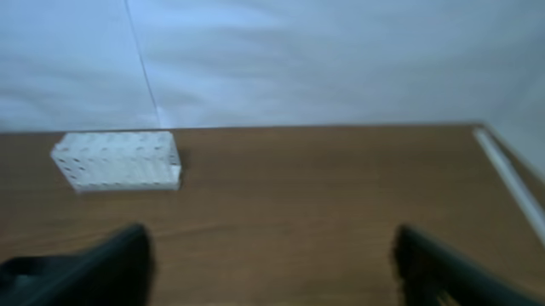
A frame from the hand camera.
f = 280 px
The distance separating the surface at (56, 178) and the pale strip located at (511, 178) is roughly 34.5 inches.
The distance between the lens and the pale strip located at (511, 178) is 21.6 inches.
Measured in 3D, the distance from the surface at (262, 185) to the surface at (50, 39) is 17.8 inches.
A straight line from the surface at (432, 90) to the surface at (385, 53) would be 6.3 inches long.
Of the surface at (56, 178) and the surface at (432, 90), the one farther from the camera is the surface at (432, 90).
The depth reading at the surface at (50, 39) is 19.0 inches.
